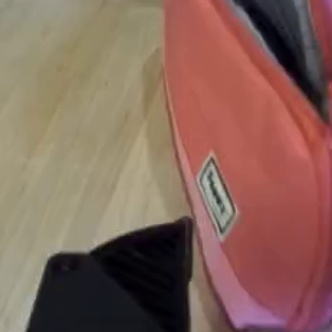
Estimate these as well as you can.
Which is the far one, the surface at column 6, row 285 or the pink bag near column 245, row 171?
The surface at column 6, row 285
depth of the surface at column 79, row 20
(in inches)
15.1 in
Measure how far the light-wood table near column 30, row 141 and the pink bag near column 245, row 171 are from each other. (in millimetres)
159 mm
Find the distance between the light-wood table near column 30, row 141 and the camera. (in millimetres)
327 mm
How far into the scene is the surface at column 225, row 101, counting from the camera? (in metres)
0.225 m
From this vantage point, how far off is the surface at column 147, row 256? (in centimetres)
14.7 cm
